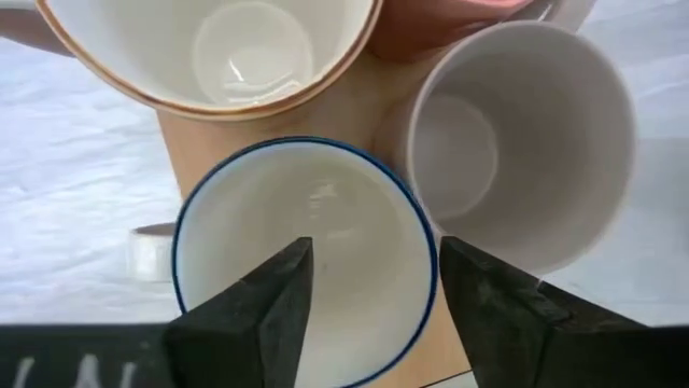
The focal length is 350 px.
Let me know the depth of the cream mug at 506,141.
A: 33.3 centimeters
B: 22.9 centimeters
B
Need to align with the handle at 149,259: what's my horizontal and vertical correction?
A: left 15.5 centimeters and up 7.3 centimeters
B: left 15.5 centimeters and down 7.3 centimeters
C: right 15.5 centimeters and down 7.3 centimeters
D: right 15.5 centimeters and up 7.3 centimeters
B
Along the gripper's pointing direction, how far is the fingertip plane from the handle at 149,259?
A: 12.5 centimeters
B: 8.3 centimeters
A
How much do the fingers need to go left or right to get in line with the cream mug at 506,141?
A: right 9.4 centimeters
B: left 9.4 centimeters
A
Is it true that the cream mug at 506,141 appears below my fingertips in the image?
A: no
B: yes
A
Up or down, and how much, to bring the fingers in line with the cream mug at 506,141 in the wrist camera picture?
Up 1.2 centimeters.
